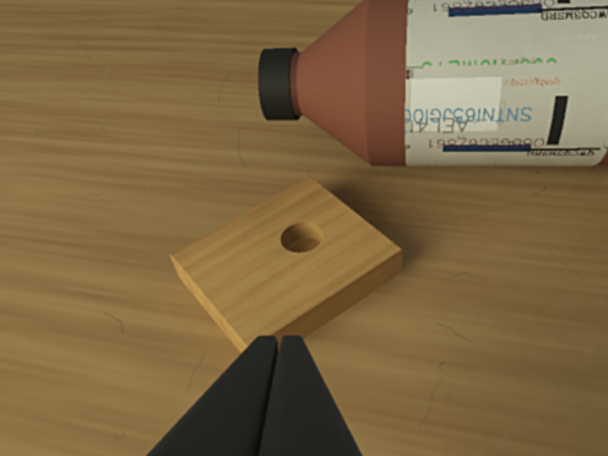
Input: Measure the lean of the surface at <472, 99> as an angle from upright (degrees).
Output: 21
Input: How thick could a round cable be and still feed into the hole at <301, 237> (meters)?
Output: 0.016
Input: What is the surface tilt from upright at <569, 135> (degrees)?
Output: 5
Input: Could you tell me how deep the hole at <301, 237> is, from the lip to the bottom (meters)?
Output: 0.009
